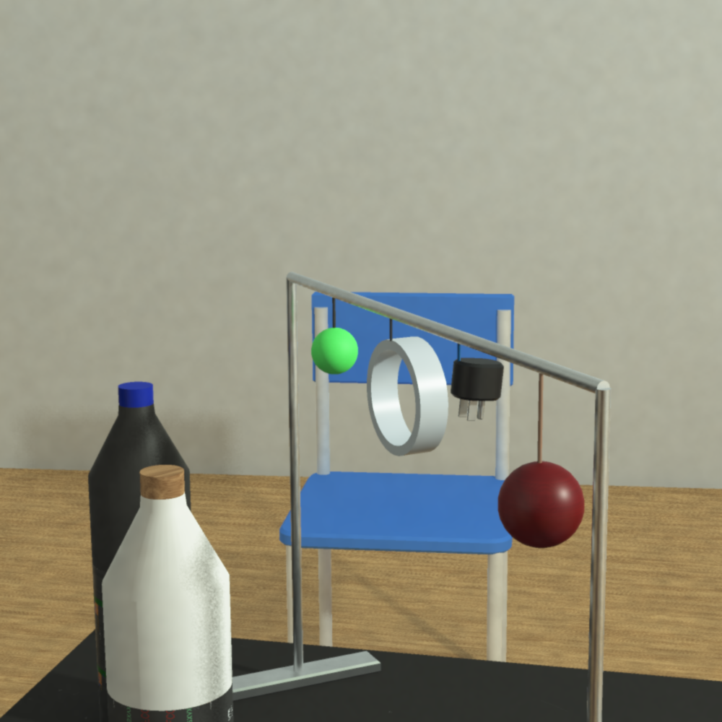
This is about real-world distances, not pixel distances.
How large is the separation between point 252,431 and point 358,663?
3.287 metres

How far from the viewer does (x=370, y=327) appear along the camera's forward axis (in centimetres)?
302.4

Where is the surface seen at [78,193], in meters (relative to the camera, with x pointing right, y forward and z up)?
(-0.892, 4.580, 0.529)

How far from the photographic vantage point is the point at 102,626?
1.264 m

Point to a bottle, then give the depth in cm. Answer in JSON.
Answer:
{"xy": [167, 614], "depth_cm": 97.0}

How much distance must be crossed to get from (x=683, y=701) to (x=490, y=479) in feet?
5.589

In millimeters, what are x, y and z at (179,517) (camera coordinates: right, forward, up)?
(-124, 989, -106)

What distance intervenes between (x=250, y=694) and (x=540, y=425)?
0.542 m

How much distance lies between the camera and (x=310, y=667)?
54.95 inches

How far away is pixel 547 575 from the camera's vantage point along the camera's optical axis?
379.0 cm

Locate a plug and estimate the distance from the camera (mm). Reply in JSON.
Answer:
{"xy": [476, 385], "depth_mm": 1026}

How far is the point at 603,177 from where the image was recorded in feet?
14.322

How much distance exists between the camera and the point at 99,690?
129.2cm

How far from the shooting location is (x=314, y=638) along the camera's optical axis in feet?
11.131

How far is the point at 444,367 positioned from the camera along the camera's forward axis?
3.022 m

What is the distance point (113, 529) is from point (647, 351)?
3406 mm

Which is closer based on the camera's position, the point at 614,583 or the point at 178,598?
the point at 178,598

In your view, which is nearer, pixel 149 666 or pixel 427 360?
pixel 149 666

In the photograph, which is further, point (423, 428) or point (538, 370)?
point (423, 428)
